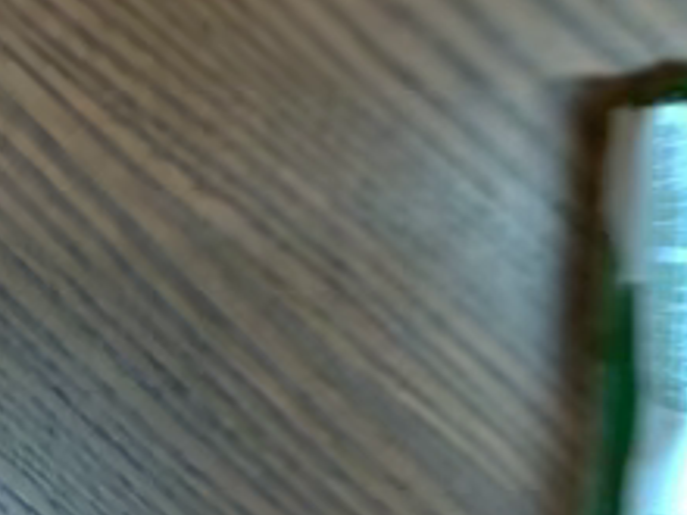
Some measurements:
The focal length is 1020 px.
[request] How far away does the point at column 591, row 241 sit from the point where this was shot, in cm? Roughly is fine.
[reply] 15 cm from the camera.
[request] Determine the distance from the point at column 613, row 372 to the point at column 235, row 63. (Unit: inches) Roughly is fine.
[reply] Estimated: 3 in.
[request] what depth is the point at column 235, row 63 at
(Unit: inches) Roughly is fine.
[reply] Looks like 6 in.
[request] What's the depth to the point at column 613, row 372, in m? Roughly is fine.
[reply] Depth: 0.13 m.
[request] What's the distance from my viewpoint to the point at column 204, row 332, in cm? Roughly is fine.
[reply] Roughly 15 cm from the viewpoint.
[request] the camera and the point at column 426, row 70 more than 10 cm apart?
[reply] yes
